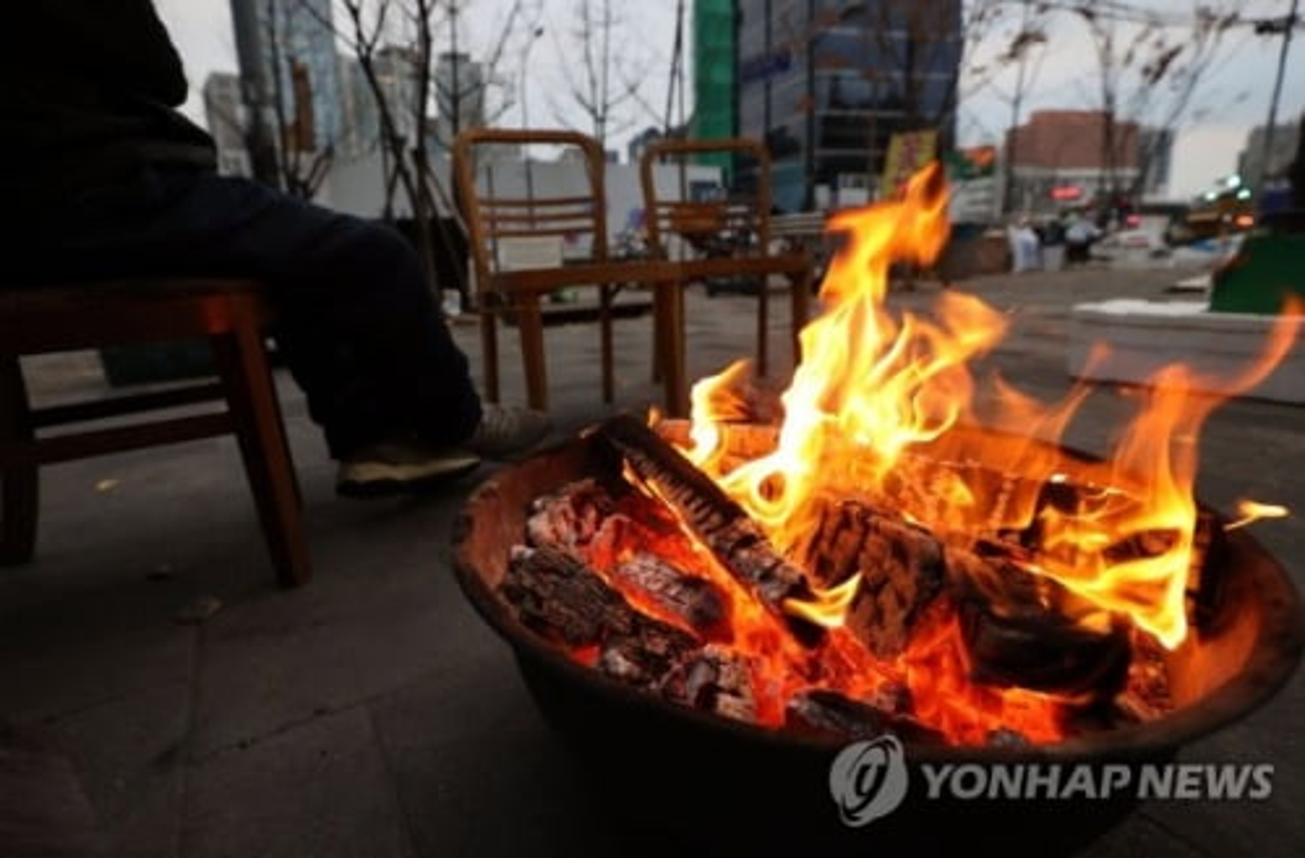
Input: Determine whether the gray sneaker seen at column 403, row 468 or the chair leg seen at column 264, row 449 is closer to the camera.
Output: chair leg
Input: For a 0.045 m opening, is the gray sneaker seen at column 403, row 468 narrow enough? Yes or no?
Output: No
